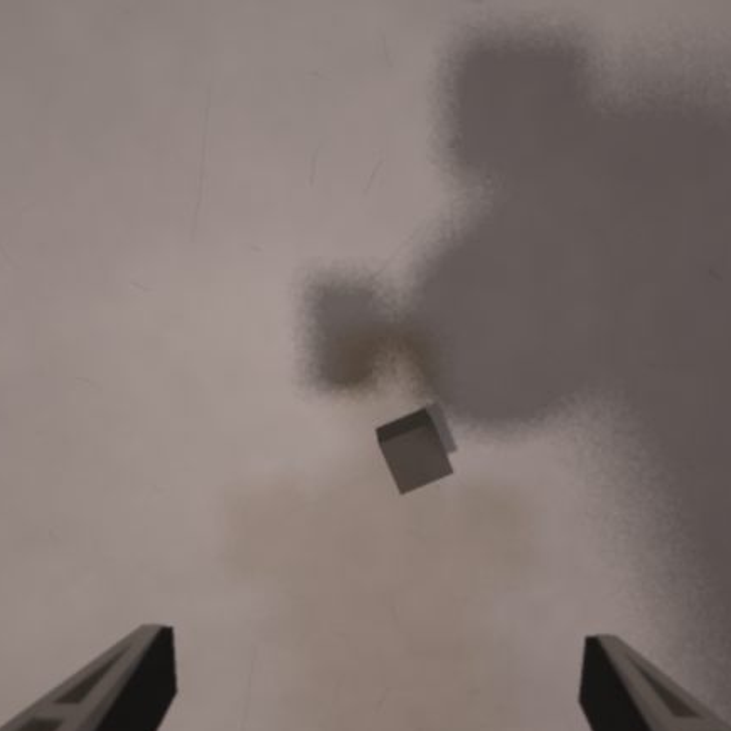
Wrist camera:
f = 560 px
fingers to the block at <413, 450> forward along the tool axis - 14.8 cm
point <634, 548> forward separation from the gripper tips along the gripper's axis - 18.4 cm
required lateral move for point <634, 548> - right
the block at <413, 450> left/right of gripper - right
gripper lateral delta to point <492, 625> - 5.8 cm to the right
